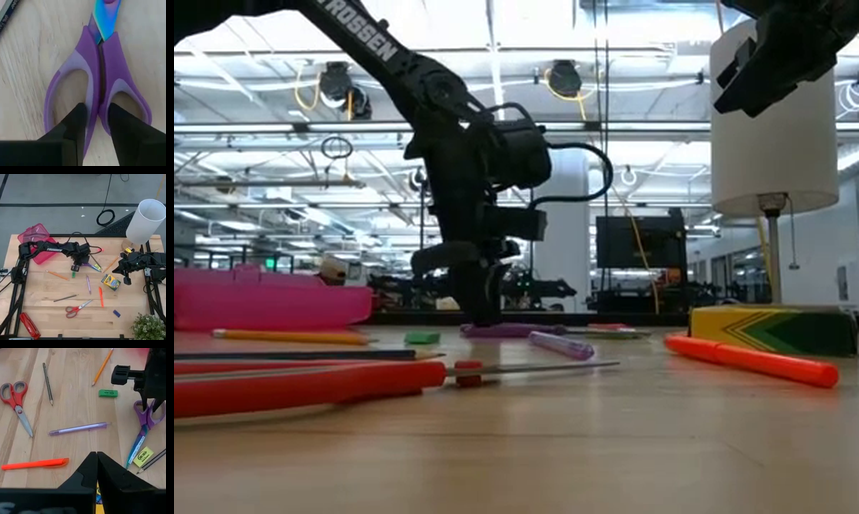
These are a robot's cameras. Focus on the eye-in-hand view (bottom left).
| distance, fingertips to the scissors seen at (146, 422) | 27 cm |
